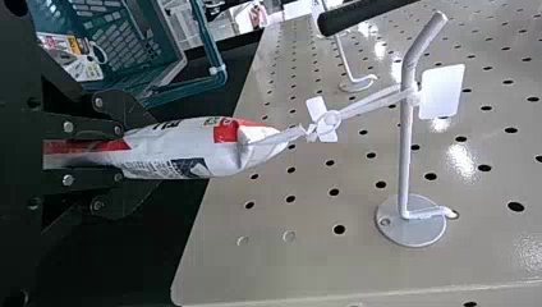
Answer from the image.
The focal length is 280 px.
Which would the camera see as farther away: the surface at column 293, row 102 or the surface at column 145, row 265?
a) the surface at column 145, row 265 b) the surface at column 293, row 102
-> b)
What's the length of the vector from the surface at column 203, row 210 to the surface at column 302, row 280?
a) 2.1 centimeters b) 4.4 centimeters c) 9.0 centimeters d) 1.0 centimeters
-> c)
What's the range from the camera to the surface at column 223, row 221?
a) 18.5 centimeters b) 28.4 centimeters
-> a)
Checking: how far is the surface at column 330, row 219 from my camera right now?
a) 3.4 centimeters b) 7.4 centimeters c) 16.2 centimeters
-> c)
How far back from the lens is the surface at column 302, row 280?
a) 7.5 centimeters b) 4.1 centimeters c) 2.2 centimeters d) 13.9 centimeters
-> d)
